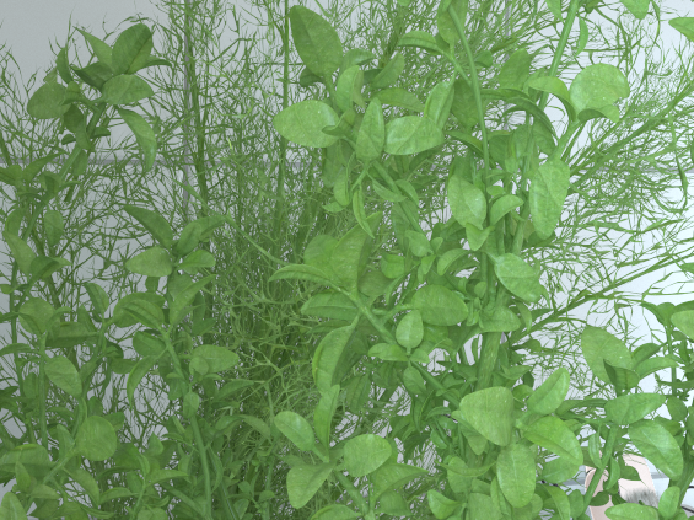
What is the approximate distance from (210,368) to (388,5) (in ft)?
0.57

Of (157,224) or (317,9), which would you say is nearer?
(157,224)

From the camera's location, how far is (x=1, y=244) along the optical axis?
1.81 ft

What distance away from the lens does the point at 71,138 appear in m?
0.22

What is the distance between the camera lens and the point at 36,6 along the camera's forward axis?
547mm

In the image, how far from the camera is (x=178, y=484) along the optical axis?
219mm

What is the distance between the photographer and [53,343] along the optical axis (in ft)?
0.65

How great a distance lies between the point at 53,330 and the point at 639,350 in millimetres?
116

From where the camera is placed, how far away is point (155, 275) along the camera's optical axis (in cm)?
23

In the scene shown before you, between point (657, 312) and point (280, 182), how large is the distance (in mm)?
145

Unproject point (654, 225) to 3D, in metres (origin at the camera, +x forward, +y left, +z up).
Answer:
(0.35, -0.10, 0.01)

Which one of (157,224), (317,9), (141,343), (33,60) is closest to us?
(141,343)

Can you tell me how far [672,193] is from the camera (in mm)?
667

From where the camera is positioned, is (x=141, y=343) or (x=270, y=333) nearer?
(x=141, y=343)

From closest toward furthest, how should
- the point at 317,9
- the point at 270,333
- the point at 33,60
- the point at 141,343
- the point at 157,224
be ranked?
1. the point at 141,343
2. the point at 157,224
3. the point at 270,333
4. the point at 33,60
5. the point at 317,9

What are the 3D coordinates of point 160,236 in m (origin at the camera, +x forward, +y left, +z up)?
(0.25, 0.04, 0.01)

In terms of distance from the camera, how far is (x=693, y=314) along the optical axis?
192 millimetres

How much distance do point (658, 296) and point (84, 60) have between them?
0.37m

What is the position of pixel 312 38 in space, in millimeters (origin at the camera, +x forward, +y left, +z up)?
(205, 7, 42)

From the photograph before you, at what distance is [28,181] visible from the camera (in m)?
0.20

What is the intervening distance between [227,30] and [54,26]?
9 centimetres

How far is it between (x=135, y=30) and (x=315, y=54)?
0.12 feet
